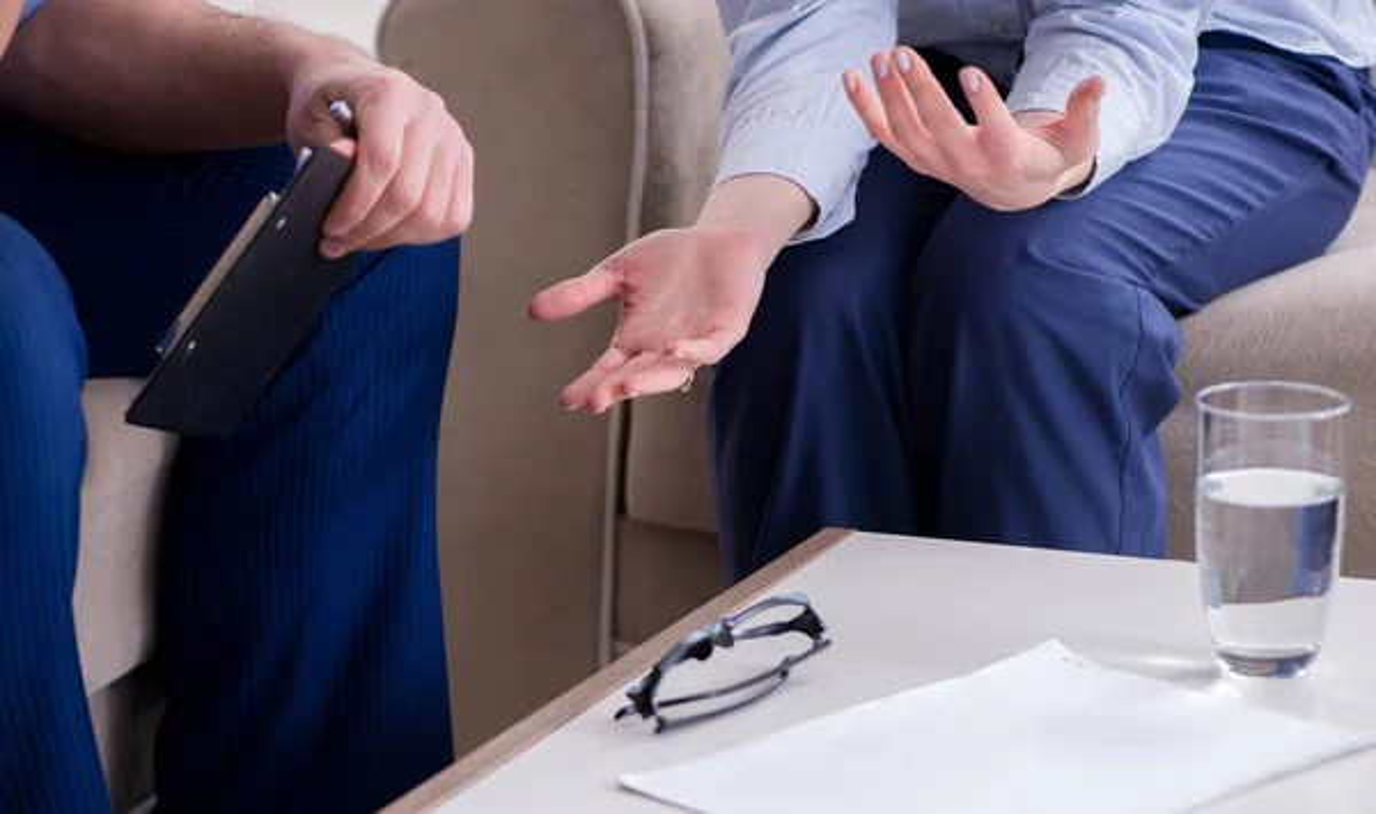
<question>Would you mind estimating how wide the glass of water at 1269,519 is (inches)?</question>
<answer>3.0 in</answer>
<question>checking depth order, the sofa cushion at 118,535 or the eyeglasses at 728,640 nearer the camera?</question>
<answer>The eyeglasses</answer>
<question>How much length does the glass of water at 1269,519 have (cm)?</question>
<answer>15.1 cm</answer>
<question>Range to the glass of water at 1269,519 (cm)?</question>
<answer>158.2 cm</answer>
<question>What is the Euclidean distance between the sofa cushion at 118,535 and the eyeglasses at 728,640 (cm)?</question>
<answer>44.1 cm</answer>
